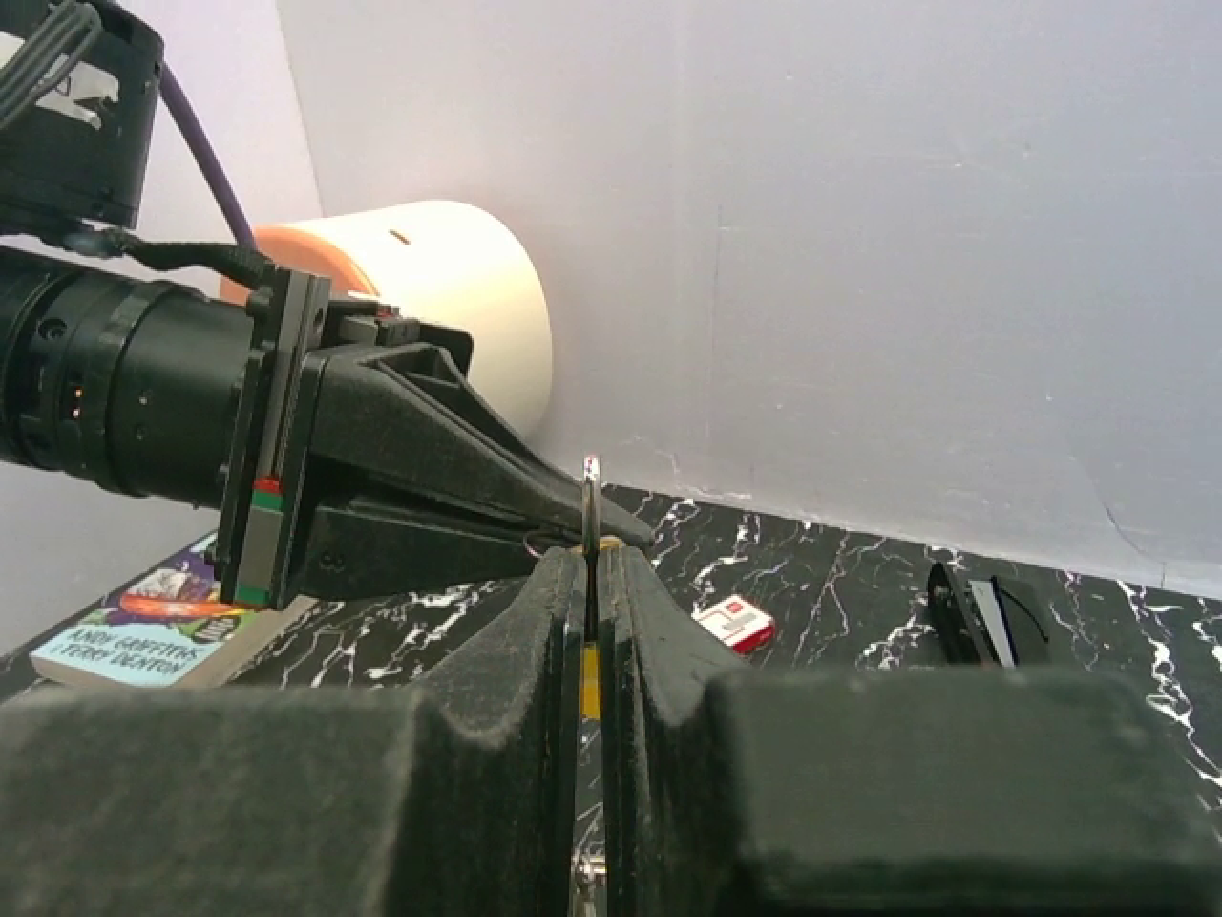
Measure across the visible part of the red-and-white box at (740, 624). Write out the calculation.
Real size: about 4.3 cm
Edge pixels: (711, 605), (765, 641)
Size in pixels = sqrt((765 - 711)^2 + (641 - 605)^2) = 65 px
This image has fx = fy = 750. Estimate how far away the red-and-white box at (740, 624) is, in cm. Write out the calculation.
Depth = focal length * real size / size in pixels = 750 * 4.3 / 65 = 49.6 cm
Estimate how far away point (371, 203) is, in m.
0.723
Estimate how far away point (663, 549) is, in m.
0.604
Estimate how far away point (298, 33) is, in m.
0.679
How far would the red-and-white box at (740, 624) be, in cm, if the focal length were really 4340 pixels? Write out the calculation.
Depth = focal length * real size / size in pixels = 4340 * 4.3 / 65 = 287.1 cm
